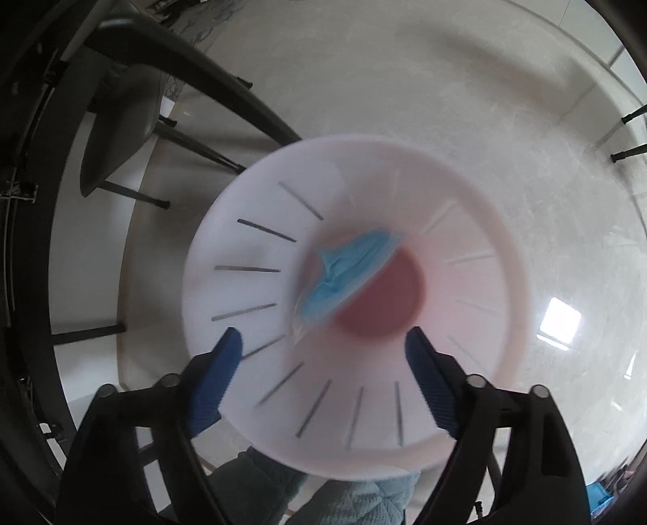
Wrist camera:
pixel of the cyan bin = No cyan bin visible
pale pink slotted bin (x, y) = x=243, y=283
